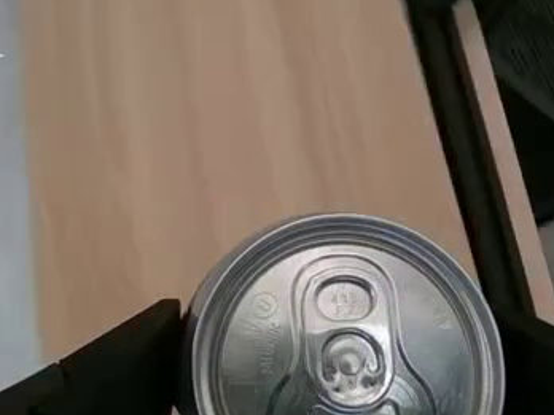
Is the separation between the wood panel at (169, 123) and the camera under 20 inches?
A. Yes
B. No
A.
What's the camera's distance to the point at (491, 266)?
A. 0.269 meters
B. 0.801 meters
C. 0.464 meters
A.
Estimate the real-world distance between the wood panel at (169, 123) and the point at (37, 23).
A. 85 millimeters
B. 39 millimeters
A.
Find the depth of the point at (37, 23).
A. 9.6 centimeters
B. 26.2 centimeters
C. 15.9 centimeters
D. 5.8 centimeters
B.
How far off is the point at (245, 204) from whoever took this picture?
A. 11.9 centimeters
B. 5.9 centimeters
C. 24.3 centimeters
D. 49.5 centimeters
C.
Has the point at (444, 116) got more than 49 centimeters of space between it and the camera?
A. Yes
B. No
B.
